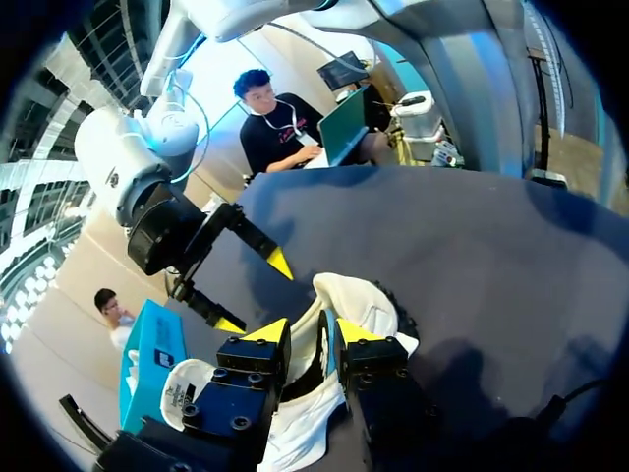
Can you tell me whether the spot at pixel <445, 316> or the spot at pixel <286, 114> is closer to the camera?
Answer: The closer one is the spot at pixel <445, 316>.
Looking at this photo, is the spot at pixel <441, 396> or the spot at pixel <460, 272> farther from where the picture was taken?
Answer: the spot at pixel <460, 272>
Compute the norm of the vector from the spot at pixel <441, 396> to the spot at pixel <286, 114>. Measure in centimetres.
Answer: That's roughly 135.3 centimeters.
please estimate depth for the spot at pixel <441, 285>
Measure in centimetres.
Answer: Depth: 19.9 centimeters.
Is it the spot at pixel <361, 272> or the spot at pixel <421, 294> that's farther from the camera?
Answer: Looks like the spot at pixel <361, 272>.
